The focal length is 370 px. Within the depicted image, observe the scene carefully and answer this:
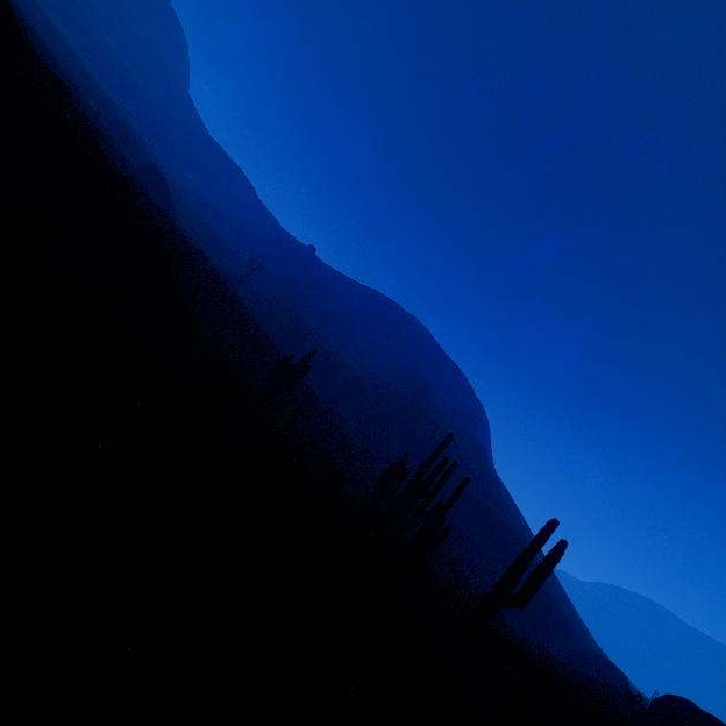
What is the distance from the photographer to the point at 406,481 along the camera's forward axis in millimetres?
45963

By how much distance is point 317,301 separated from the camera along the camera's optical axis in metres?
77.2

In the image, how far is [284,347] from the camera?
169 ft

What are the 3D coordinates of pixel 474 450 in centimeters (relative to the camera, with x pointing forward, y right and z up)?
(6318, 1862, -1476)

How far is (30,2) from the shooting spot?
50.8 meters

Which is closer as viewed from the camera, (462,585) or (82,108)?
(462,585)

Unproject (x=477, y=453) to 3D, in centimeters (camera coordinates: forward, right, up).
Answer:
(6347, 1930, -1522)

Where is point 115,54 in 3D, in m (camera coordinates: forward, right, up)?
(77.56, -52.48, 65.45)

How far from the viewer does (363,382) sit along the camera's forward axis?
202 feet

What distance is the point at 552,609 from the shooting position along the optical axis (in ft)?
142

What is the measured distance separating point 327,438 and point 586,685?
20.4m

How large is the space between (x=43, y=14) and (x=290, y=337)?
5918cm

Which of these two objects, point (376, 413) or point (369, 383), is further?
point (369, 383)

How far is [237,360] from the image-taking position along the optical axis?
80.8 ft

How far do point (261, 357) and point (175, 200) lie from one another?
48.1 m

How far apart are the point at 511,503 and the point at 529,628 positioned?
32858 millimetres

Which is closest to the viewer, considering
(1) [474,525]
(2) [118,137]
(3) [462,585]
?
(3) [462,585]

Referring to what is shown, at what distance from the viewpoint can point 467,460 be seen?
191 feet

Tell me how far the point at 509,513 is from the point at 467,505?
13.1m

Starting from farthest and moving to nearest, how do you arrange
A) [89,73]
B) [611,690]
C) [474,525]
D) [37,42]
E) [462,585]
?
[89,73] > [474,525] > [37,42] > [462,585] > [611,690]

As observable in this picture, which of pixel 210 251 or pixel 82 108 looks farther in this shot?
pixel 210 251

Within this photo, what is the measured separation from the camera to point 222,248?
66.5 meters

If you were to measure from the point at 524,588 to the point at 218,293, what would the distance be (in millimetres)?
24172
